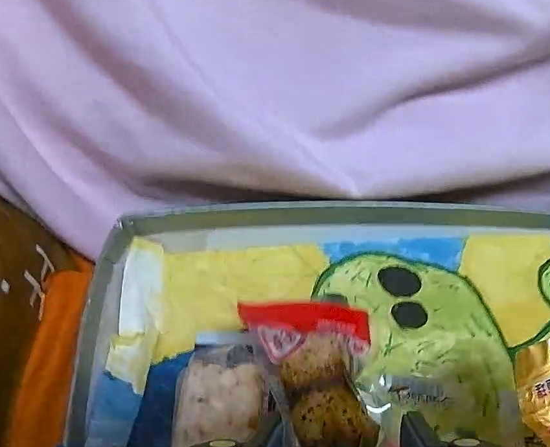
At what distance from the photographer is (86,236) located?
0.841ft

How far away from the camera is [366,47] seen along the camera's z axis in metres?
0.249

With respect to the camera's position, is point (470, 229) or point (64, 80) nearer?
point (64, 80)

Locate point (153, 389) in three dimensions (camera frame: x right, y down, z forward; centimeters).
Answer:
(-6.0, 7.6, 21.4)

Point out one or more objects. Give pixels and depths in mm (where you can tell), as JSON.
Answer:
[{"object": "wrapped pale cracker bar", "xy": [217, 394], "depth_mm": 164}, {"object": "grey tray", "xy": [374, 212], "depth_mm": 268}, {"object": "clear egg pack", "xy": [324, 401]}]

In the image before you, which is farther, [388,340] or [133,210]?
[133,210]

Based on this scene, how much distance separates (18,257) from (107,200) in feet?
0.207

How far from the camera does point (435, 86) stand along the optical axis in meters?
0.260

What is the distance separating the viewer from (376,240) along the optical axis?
0.277m

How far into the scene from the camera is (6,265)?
0.207m

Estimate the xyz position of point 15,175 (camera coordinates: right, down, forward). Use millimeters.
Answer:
(-138, -30, 229)

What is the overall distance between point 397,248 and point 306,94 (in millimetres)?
103

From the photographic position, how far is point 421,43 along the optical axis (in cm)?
24.9

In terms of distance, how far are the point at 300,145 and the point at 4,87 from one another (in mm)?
165

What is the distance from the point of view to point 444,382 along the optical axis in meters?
0.217

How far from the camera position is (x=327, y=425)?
13.9cm

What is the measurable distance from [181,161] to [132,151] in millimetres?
28

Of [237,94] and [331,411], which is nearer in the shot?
[331,411]
